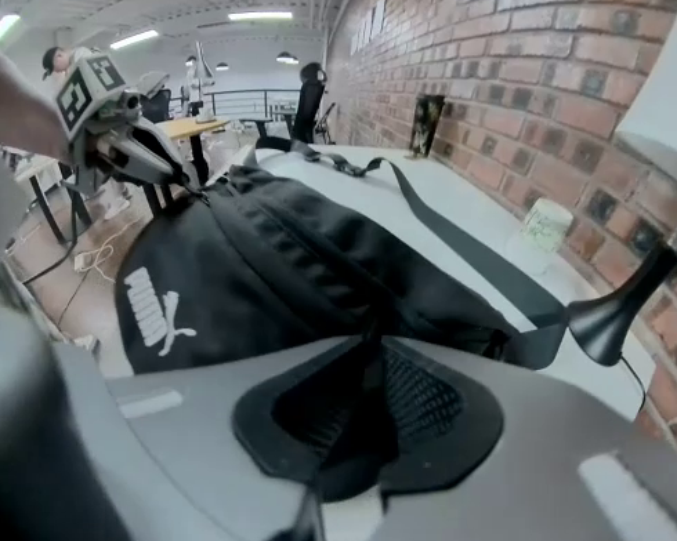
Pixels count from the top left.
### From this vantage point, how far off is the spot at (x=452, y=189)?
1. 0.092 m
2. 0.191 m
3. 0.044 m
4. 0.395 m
4

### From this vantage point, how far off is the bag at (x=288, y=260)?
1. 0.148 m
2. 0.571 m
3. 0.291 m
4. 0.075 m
1

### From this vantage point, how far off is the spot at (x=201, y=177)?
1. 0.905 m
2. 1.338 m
2

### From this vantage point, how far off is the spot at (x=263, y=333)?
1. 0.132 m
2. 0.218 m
1

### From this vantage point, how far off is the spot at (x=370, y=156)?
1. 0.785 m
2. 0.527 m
2

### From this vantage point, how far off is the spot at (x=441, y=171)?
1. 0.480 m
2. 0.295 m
1

